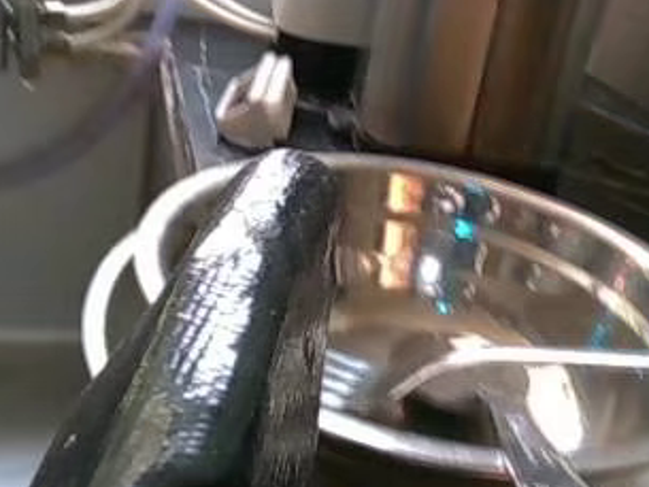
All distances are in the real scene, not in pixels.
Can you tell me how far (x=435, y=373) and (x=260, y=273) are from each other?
6.28 inches

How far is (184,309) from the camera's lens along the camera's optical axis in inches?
2.63

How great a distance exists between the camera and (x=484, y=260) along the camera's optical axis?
263 millimetres

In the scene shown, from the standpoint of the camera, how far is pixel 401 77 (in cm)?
41.8

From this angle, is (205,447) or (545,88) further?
(545,88)

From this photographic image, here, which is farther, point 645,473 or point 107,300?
point 107,300

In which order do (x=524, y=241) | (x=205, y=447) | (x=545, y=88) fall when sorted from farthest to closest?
(x=545, y=88)
(x=524, y=241)
(x=205, y=447)

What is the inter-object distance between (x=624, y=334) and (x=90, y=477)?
0.683 feet

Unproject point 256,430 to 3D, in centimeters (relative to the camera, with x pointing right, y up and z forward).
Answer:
(-0.5, -1.3, 6.1)

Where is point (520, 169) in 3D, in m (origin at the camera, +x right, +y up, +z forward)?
(0.102, 0.039, 0.431)

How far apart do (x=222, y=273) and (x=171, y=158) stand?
0.36 m

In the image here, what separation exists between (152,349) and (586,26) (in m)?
0.39

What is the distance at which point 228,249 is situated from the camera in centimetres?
7.2

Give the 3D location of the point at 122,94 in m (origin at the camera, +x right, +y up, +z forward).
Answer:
(-0.132, 0.099, 0.568)

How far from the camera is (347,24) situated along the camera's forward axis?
0.51 meters

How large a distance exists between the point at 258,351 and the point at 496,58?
36.5cm

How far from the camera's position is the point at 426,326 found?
0.25 m

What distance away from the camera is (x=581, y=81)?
427 millimetres

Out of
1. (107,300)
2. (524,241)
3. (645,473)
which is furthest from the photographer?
(524,241)

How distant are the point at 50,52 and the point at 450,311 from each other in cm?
29.7

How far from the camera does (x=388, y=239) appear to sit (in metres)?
0.26

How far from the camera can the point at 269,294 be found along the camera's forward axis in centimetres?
6.9
